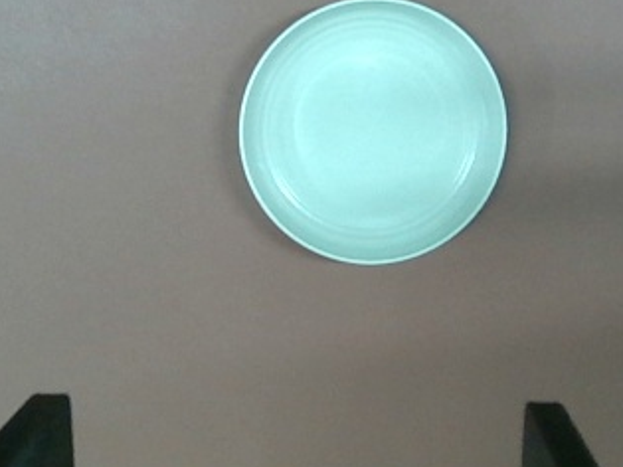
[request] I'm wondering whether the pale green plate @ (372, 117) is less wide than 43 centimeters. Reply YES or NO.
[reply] YES
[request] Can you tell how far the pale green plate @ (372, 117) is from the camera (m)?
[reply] I'd estimate 0.535 meters.
